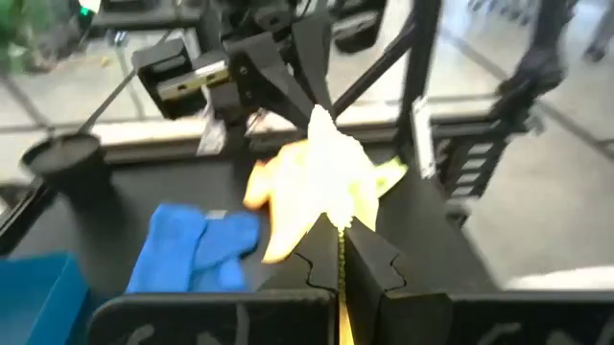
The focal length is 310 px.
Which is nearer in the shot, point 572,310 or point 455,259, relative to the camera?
point 572,310

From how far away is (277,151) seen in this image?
67.1 cm

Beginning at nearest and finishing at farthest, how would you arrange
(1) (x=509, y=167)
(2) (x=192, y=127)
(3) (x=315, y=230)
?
(3) (x=315, y=230) → (2) (x=192, y=127) → (1) (x=509, y=167)

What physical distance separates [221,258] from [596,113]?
10.036ft

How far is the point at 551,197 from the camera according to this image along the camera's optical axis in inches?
66.80

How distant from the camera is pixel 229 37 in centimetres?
20.8

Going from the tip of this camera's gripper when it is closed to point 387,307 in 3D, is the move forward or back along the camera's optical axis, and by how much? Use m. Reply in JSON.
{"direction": "back", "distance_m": 0.051}

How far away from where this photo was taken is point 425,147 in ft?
2.020

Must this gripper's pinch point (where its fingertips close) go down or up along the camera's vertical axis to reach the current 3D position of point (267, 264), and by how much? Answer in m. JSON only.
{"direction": "down", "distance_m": 0.114}

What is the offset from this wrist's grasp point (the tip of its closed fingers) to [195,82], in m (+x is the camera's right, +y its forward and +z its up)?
(-0.090, 0.107, 0.084)

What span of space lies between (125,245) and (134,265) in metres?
0.051

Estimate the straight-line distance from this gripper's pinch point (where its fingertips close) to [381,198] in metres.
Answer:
0.463

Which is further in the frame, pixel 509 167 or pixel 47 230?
pixel 509 167

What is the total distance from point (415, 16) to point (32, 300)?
2.396 ft

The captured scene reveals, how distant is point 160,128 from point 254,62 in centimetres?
64.5

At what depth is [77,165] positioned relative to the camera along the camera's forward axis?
522 mm

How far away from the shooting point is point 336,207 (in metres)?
0.101

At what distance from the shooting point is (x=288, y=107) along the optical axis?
20.8 centimetres

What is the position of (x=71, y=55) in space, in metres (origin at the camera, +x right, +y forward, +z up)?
(-3.199, 4.129, 1.623)

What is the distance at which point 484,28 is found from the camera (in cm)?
398.0

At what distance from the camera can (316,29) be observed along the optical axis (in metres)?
0.212

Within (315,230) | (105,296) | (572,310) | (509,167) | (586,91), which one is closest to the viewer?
(572,310)

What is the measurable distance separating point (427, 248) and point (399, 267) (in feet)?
1.458

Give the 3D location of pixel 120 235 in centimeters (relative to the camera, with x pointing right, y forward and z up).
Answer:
(-31.8, 51.8, -10.0)

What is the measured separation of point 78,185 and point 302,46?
21.05 inches

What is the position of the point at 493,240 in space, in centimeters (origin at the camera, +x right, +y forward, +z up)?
(89.5, 149.9, -31.3)

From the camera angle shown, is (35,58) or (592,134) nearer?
(592,134)
